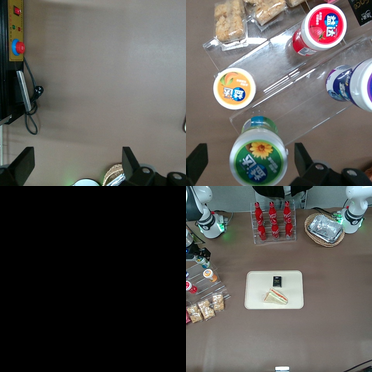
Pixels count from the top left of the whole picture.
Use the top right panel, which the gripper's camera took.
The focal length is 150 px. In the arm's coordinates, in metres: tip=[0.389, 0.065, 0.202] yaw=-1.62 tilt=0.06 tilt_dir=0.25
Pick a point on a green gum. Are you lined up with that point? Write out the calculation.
Green gum: at (258, 161)
Going straight down, the gripper lands at: (252, 144)
Error right in the picture ≈ 0.006 m
Error up in the picture ≈ -0.008 m
Picture right, in the arm's axes = (cos(yaw), sin(yaw)) = (cos(-1.62), sin(-1.62)) = (-0.049, -0.999)
Picture up, in the arm's axes = (-sin(yaw), cos(yaw)) = (0.999, -0.049)
Move = error right * picture right + error up * picture up = 0.006 * (-0.049, -0.999) + (-0.008) * (0.999, -0.049) = (-0.008, -0.006) m
New position = tip + move = (0.389, 0.065) + (-0.008, -0.006) = (0.381, 0.059) m
Length of the move = sqrt((-0.008)^2 + (-0.006)^2) = 0.010 m
Lined up (within 0.02 m)? 0.010 < 0.02, so yes
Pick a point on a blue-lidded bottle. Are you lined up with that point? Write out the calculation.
Blue-lidded bottle: at (368, 85)
Going straight down, the gripper lands at: (252, 144)
Error right in the picture ≈ 0.105 m
Error up in the picture ≈ 0.060 m
Picture right, in the arm's axes = (cos(yaw), sin(yaw)) = (cos(-1.62), sin(-1.62)) = (-0.049, -0.999)
Picture up, in the arm's axes = (-sin(yaw), cos(yaw)) = (0.999, -0.049)
Move = error right * picture right + error up * picture up = 0.105 * (-0.049, -0.999) + 0.060 * (0.999, -0.049) = (0.055, -0.108) m
New position = tip + move = (0.389, 0.065) + (0.055, -0.108) = (0.444, -0.043) m
Length of the move = sqrt(0.055^2 + (-0.108)^2) = 0.121 m
Lined up (within 0.02 m)? 0.121 >= 0.02, so no
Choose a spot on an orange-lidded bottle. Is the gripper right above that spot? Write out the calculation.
Orange-lidded bottle: at (234, 88)
Going straight down, the gripper lands at: (252, 144)
Error right in the picture ≈ -0.026 m
Error up in the picture ≈ 0.058 m
Picture right, in the arm's axes = (cos(yaw), sin(yaw)) = (cos(-1.62), sin(-1.62)) = (-0.049, -0.999)
Picture up, in the arm's axes = (-sin(yaw), cos(yaw)) = (0.999, -0.049)
Move = error right * picture right + error up * picture up = -0.026 * (-0.049, -0.999) + 0.058 * (0.999, -0.049) = (0.059, 0.023) m
New position = tip + move = (0.389, 0.065) + (0.059, 0.023) = (0.448, 0.088) m
Length of the move = sqrt(0.059^2 + 0.023^2) = 0.063 m
Lined up (within 0.02 m)? 0.063 >= 0.02, so no
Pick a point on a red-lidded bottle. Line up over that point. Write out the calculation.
Red-lidded bottle: at (322, 27)
Going straight down, the gripper lands at: (252, 144)
Error right in the picture ≈ 0.087 m
Error up in the picture ≈ 0.132 m
Picture right, in the arm's axes = (cos(yaw), sin(yaw)) = (cos(-1.62), sin(-1.62)) = (-0.049, -0.999)
Picture up, in the arm's axes = (-sin(yaw), cos(yaw)) = (0.999, -0.049)
Move = error right * picture right + error up * picture up = 0.087 * (-0.049, -0.999) + 0.132 * (0.999, -0.049) = (0.128, -0.093) m
New position = tip + move = (0.389, 0.065) + (0.128, -0.093) = (0.517, -0.028) m
Length of the move = sqrt(0.128^2 + (-0.093)^2) = 0.158 m
Lined up already (within 0.02 m)? 0.158 >= 0.02, so no
